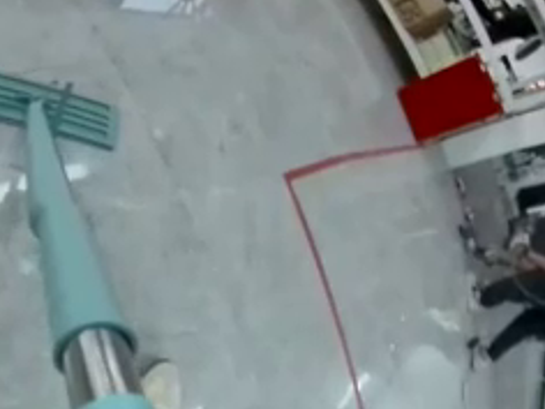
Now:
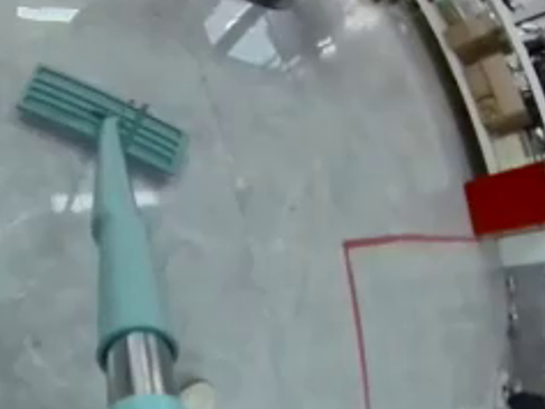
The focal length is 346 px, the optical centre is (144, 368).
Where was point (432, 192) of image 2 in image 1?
[366, 106]
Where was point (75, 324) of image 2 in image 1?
[7, 335]
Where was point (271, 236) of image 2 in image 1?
[204, 185]
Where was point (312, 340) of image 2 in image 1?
[272, 286]
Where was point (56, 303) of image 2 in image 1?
out of view
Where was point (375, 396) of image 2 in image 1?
[348, 327]
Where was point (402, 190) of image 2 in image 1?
[335, 109]
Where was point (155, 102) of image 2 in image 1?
[44, 66]
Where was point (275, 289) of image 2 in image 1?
[221, 241]
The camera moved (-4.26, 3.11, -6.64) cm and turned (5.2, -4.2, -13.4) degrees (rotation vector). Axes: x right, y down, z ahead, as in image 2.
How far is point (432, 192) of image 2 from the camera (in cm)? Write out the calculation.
In image 1: (366, 106)
Lens distortion: too large to triangulate
Depth by eye ≈ 125.0 cm
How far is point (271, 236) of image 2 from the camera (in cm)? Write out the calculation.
In image 1: (204, 185)
Lens distortion: too large to triangulate
Depth by eye ≈ 81.5 cm
